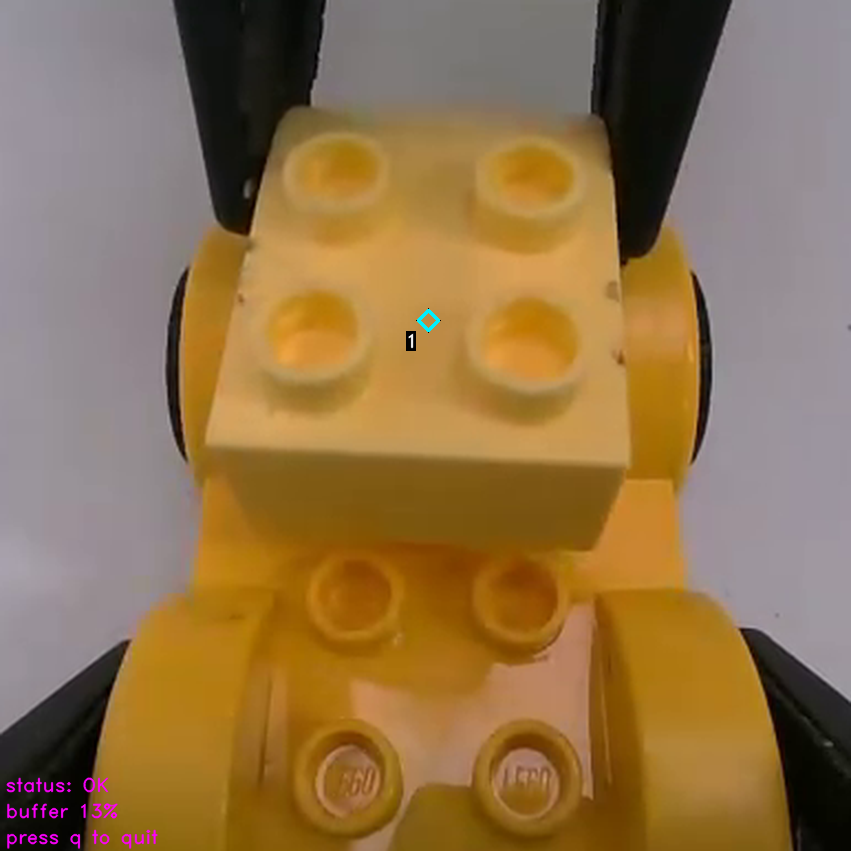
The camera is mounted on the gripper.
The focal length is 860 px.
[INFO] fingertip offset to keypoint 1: Left by 0.1 centimeters / up by 4.5 centimeters / back by 0.5 centimeters
